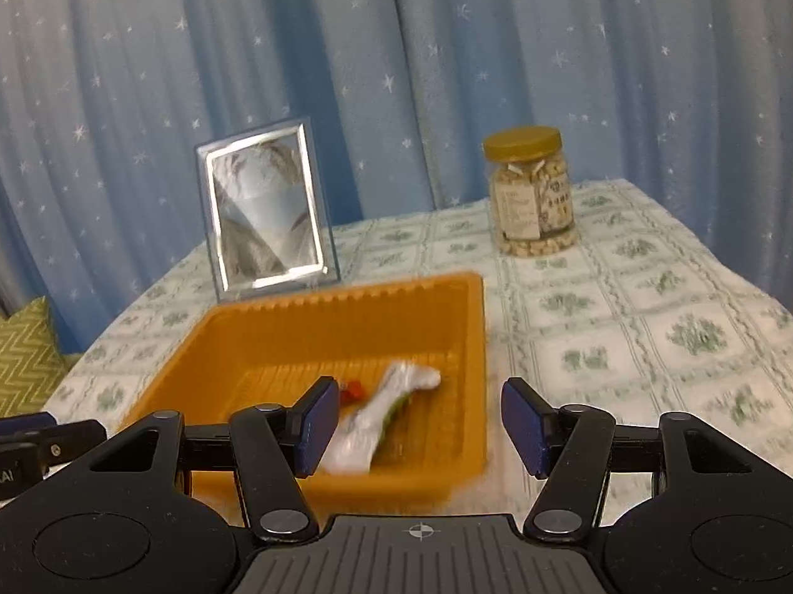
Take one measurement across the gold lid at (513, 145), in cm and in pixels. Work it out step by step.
Actual size: about 9.1 cm
Endpoints: (483, 150), (561, 139)
Size in the image = sqrt((561 - 483)^2 + (150 - 139)^2) = 79 px
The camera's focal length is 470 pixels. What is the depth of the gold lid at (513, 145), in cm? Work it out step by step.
Distance from the camera = focal length * actual size / size in the image = 470 * 9.1 / 79 = 54.1 cm
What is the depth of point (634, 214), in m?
0.58
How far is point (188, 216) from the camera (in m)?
0.88
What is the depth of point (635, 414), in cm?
29.6
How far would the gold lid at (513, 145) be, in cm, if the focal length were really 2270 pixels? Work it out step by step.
Distance from the camera = focal length * actual size / size in the image = 2270 * 9.1 / 79 = 261.5 cm
